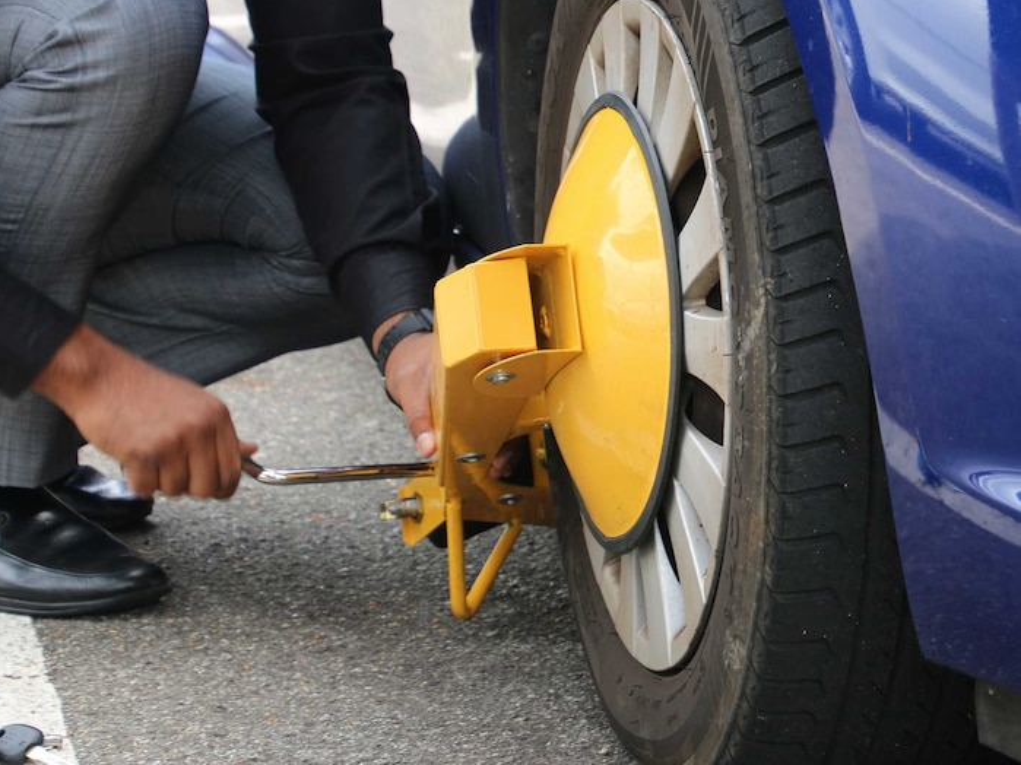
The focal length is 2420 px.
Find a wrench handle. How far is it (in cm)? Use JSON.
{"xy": [335, 472], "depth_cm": 197.2}
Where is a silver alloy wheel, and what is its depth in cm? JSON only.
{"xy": [697, 482], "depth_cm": 163.6}
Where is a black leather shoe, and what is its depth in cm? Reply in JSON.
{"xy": [5, 551], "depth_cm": 207.2}
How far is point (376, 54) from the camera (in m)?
2.111
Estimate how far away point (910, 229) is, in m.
1.399
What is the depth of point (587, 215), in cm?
174.3
